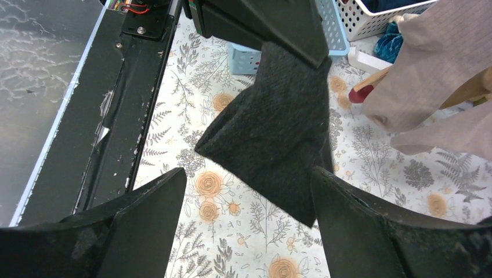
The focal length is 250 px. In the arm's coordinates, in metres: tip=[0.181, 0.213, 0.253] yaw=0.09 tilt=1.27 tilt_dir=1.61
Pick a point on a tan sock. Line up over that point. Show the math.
Tan sock: pixel (445, 54)
Where the gripper would land: (247, 172)
Gap right in the picture ~ 0.212 m
Gap up in the picture ~ 0.143 m
Picture right, in the arm's axes = (cos(yaw), sin(yaw)) = (cos(0.09), sin(0.09)) = (0.996, 0.090)
Picture up, in the arm's axes = (-sin(yaw), cos(yaw)) = (-0.090, 0.996)
Move = gap right * picture right + gap up * picture up = 0.212 * (0.996, 0.090) + 0.143 * (-0.090, 0.996) = (0.198, 0.162) m
Goal = tip + move = (0.181, 0.213) + (0.198, 0.162) = (0.379, 0.375) m
Distance to move = sqrt(0.198**2 + 0.162**2) = 0.256 m
Lined up to begin with (within 0.02 m)? 0.256 >= 0.02, so no
